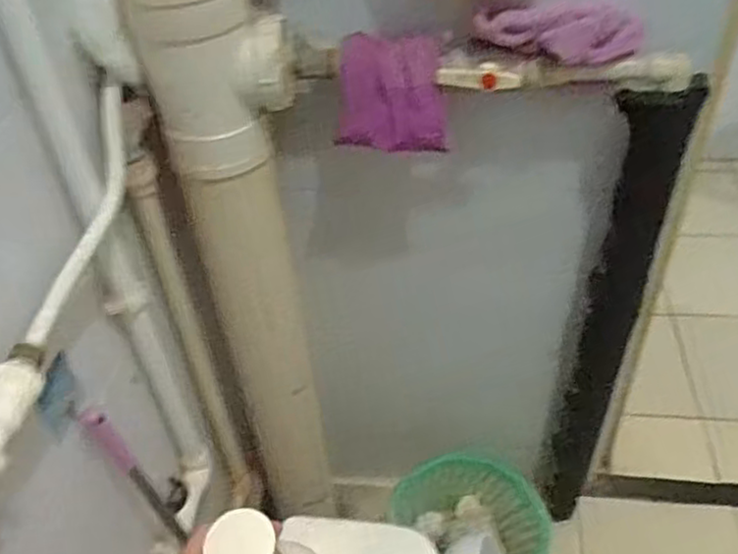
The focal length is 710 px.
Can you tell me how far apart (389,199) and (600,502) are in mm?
778

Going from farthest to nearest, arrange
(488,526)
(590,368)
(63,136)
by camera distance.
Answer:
(488,526), (590,368), (63,136)

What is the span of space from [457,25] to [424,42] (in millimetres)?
41

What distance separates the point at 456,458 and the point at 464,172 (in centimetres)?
51.8

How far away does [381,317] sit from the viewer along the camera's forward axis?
119.3 centimetres

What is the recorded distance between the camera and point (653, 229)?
2.968 ft

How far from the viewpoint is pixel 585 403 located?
1116mm

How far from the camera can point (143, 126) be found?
0.70 meters

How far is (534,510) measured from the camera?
1.16 meters

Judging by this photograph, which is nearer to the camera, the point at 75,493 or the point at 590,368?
the point at 75,493

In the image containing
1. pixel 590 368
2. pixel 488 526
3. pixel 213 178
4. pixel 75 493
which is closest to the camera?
pixel 75 493

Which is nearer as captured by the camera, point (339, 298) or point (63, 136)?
point (63, 136)

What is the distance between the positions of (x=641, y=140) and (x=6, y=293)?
679 millimetres

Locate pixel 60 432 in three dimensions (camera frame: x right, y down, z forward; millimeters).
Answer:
(-282, 142, 652)

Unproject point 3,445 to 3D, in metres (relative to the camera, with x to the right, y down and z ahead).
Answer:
(-0.257, 0.118, 0.501)

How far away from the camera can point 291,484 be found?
120.9 centimetres

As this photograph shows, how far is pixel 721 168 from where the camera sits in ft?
6.93

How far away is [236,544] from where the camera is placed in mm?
424

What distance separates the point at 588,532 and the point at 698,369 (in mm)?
539

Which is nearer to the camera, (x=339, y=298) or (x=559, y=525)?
(x=339, y=298)

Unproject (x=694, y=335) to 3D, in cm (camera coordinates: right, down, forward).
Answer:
(76.8, 13.8, 168.1)

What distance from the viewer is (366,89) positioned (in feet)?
2.51

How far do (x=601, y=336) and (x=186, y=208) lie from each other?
2.022 ft
